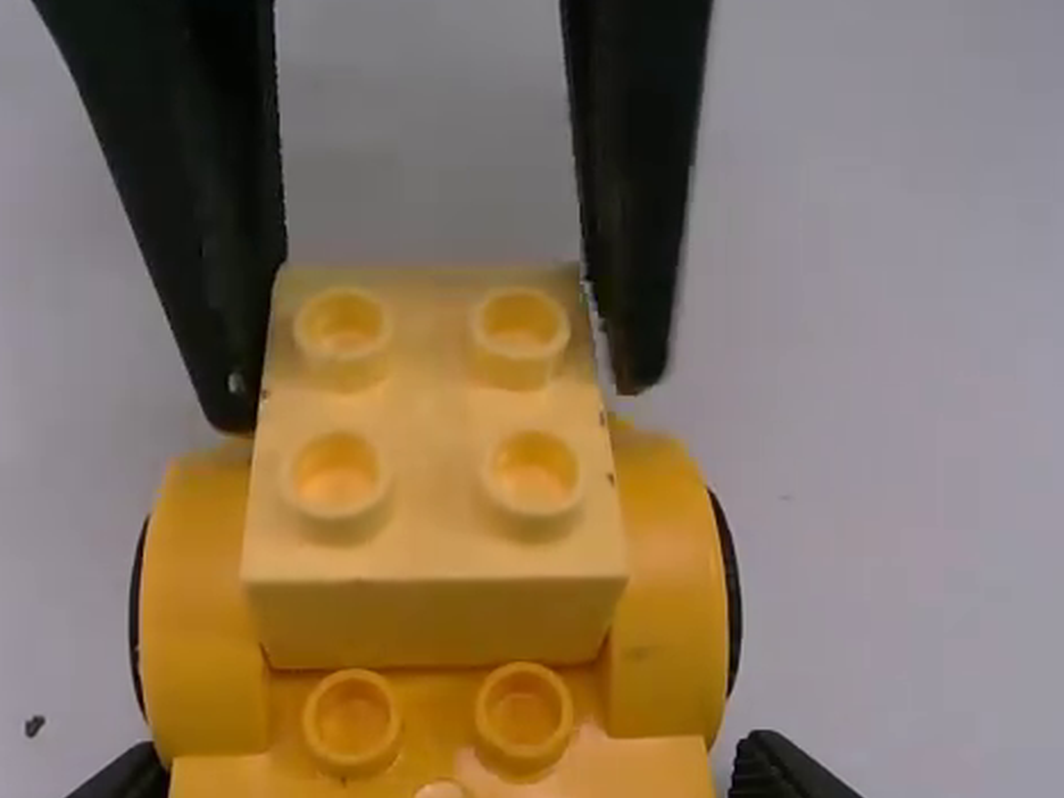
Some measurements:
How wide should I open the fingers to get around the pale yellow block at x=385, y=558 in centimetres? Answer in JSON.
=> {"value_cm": 3.2}
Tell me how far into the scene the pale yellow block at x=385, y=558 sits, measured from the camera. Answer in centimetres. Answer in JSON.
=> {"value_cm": 7.4}
